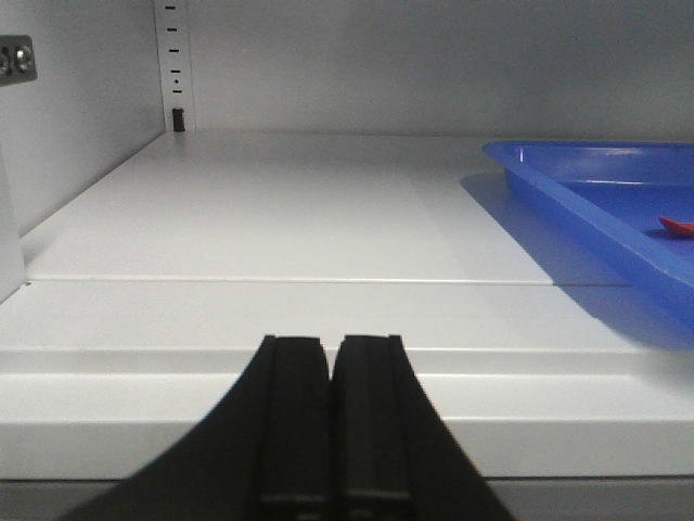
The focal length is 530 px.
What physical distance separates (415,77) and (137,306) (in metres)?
0.43

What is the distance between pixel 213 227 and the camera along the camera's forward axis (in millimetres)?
298

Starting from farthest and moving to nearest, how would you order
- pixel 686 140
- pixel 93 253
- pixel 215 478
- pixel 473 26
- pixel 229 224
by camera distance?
1. pixel 686 140
2. pixel 473 26
3. pixel 229 224
4. pixel 93 253
5. pixel 215 478

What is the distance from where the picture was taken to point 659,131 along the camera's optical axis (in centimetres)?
59.4

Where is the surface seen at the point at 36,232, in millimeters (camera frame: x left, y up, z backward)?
(154, 1, -279)

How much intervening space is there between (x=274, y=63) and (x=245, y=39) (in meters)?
0.04

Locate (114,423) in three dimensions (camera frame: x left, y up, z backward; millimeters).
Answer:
(65, -56, -159)

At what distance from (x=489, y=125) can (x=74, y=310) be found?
48.7 centimetres

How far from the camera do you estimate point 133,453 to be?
16.4 centimetres

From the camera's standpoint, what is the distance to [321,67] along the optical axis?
21.75 inches

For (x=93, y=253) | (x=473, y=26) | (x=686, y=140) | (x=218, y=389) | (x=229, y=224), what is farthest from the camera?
(x=686, y=140)

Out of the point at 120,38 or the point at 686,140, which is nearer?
the point at 120,38

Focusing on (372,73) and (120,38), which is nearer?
(120,38)

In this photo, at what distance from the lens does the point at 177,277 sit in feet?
0.78

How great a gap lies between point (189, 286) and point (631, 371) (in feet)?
0.57

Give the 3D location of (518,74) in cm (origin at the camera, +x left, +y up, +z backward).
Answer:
(-19.4, 16.9, -56.6)

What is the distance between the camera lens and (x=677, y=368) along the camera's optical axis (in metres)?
0.19

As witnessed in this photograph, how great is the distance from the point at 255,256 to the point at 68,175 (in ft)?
0.48

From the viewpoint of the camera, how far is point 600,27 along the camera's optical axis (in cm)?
55.2

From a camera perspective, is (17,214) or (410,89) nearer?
(17,214)

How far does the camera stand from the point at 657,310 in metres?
0.22

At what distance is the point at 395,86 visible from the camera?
1.852ft

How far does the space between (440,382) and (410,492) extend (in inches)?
4.38
